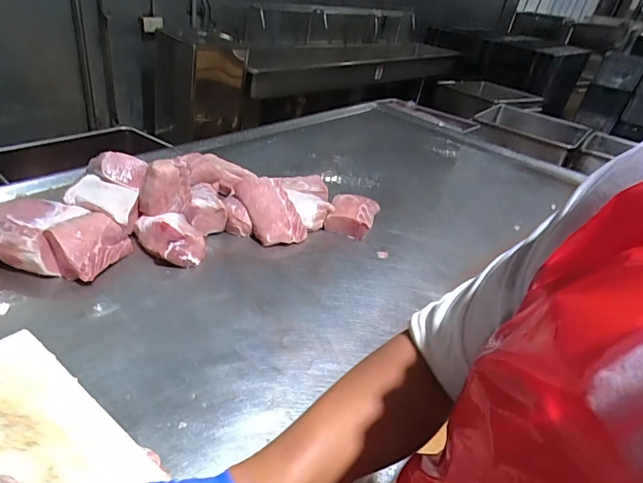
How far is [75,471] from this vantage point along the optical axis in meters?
0.377

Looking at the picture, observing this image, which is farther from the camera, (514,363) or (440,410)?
(440,410)

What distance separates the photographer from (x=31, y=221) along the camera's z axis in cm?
93.1

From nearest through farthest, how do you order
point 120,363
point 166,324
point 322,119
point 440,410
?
1. point 440,410
2. point 120,363
3. point 166,324
4. point 322,119

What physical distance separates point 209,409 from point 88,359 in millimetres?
236

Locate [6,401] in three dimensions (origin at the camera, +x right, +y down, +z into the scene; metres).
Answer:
(-0.336, 0.170, 0.424)

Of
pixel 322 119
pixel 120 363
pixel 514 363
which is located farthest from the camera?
pixel 322 119

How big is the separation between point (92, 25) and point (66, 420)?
2550mm

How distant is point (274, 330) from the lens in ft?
2.729

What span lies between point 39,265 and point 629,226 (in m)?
0.948

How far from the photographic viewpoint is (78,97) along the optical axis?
239.6cm

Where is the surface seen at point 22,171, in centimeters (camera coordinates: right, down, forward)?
(-127.9, -29.9, 175.9)

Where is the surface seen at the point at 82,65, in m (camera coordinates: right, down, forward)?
(-1.336, -0.978, 2.354)

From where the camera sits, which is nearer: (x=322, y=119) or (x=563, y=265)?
(x=563, y=265)

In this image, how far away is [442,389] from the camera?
382mm

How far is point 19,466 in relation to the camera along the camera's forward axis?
1.225ft

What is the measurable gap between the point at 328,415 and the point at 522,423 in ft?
0.575

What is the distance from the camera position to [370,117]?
2322 mm

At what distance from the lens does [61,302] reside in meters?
0.810

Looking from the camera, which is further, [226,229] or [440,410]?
[226,229]

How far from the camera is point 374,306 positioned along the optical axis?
968 mm

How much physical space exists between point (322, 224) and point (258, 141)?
70.3 cm

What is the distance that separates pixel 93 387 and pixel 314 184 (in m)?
0.847
